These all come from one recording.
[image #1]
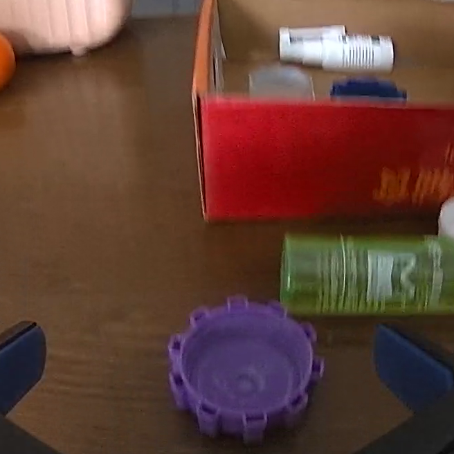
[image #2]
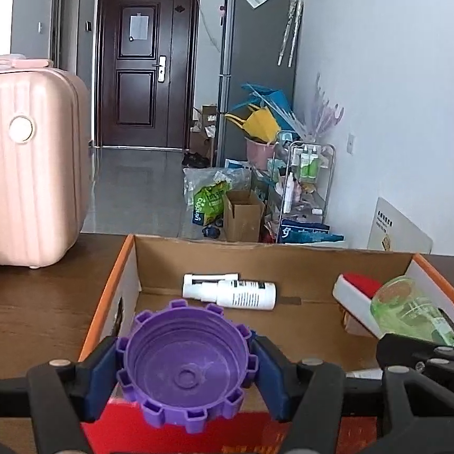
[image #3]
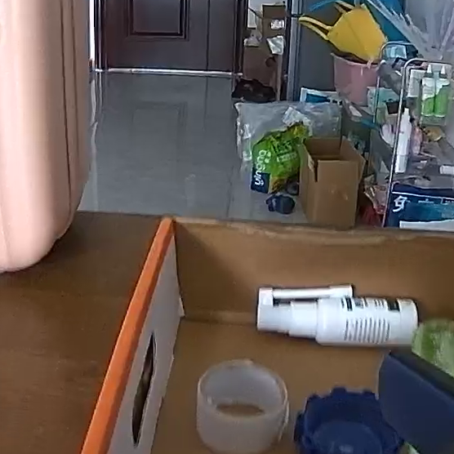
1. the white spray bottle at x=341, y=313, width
roughly 3.6 cm
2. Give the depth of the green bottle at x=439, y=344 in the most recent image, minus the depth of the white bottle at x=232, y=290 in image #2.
-9.7 cm
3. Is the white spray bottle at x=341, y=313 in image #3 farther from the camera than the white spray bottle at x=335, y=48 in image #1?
no
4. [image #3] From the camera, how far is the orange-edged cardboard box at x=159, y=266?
roughly 31.1 cm
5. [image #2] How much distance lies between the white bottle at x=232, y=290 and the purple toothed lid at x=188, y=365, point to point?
roughly 26.4 cm
